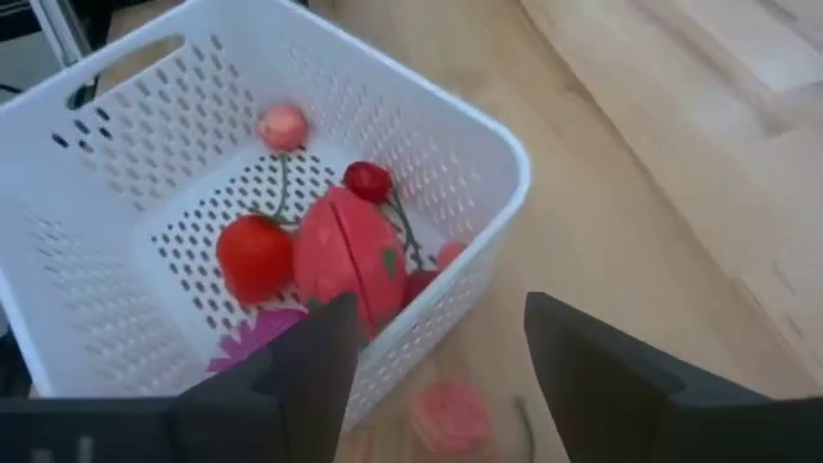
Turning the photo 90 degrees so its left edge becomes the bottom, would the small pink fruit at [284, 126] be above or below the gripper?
below

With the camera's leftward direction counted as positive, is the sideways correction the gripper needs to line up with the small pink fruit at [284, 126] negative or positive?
positive

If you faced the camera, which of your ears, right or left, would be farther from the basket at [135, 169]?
left

